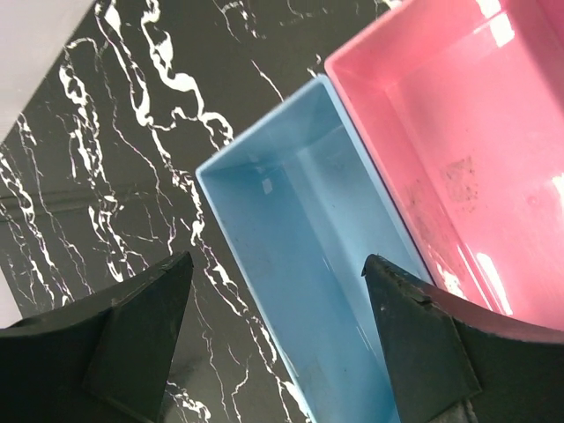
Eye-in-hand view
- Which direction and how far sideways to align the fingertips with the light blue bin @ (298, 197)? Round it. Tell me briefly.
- Should be 1 centimetre to the right.
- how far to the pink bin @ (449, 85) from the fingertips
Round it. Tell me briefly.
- approx 11 centimetres
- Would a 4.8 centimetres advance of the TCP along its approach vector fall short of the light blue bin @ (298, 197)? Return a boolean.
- true
